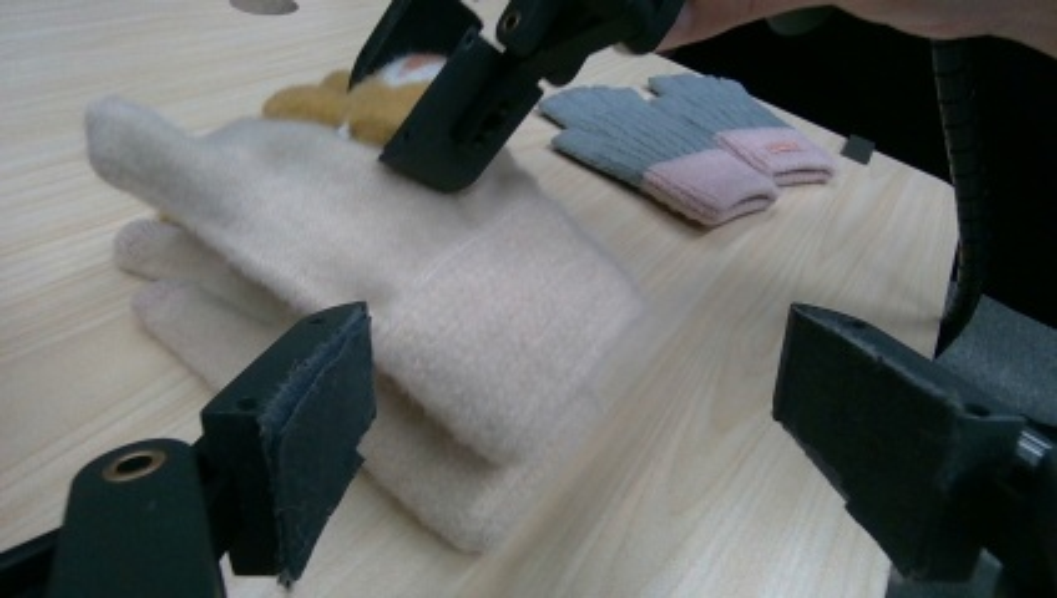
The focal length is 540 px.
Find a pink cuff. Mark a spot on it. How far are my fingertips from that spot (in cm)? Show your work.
Where the fingertips would meet: at (574, 335), depth ≈ 11.4 cm
Pink cuff: at (701, 183), depth ≈ 30.4 cm
Forward = object depth - fingertip depth = 30.4 - 11.4 = 19.0 cm
Right of the fingertips ≈ 8.8 cm
Down from the fingertips ≈ -7.3 cm
Total distance = √(forward² + right² + down²) = √(19.0² + 8.8² + (-7.3)²) = 22.2 cm
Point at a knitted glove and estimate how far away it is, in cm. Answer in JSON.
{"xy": [709, 103], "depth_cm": 41.7}
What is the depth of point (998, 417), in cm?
6.3
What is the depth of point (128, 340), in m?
0.191
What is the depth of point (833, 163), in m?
0.376
